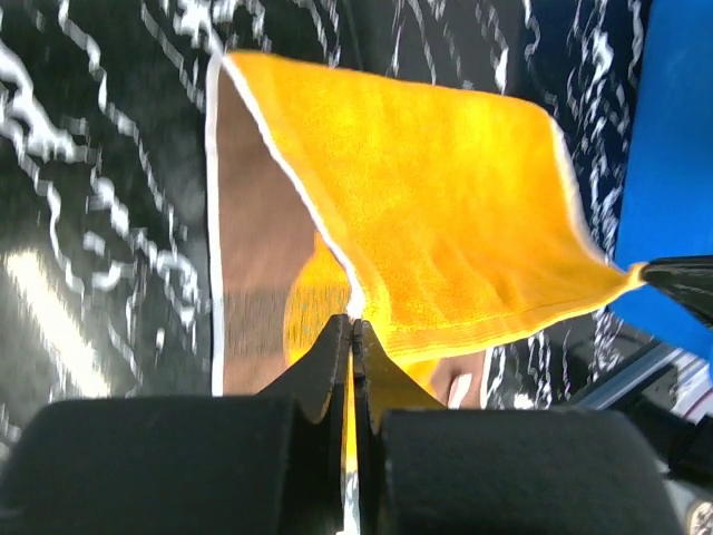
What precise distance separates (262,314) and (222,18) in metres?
0.18

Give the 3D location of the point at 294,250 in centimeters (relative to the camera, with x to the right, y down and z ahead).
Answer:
(-4.3, -1.5, 29.7)

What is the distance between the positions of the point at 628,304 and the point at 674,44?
0.25 metres

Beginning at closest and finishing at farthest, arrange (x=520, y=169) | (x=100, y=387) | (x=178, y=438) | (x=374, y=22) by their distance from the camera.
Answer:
(x=178, y=438)
(x=100, y=387)
(x=374, y=22)
(x=520, y=169)

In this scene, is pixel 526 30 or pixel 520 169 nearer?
pixel 520 169

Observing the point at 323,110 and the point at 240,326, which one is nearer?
the point at 323,110

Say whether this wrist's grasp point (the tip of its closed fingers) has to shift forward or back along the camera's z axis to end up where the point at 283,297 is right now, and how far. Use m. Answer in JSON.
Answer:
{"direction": "forward", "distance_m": 0.151}

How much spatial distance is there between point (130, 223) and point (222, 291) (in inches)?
2.65

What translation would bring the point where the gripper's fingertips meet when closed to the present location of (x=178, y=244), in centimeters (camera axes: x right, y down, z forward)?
(-10.7, -3.6, 11.4)

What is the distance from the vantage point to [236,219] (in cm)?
27.6

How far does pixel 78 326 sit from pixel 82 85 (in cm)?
13.2

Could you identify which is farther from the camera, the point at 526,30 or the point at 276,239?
the point at 526,30

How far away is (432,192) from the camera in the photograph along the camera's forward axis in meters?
0.28

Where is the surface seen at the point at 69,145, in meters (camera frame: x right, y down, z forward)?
(-0.153, -0.067, 0.228)

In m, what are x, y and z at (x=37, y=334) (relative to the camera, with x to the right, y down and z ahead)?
(-0.179, 0.035, 0.239)

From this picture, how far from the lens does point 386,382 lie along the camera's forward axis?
0.09 m

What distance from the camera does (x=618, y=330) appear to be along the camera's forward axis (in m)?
0.51

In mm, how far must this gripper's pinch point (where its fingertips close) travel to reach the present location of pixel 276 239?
156

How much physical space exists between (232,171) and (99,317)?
0.381ft

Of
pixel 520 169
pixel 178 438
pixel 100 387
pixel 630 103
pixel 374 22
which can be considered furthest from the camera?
pixel 630 103

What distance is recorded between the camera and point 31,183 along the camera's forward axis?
0.22 m

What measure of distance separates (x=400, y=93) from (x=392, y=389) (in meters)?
0.26

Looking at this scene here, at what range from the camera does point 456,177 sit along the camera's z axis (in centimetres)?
29.7

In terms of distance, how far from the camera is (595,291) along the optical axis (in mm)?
260

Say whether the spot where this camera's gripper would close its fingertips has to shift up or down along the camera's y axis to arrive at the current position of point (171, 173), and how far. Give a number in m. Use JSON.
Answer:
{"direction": "up", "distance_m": 0.077}

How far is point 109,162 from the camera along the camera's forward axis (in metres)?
0.24

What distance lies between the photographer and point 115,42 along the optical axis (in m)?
0.23
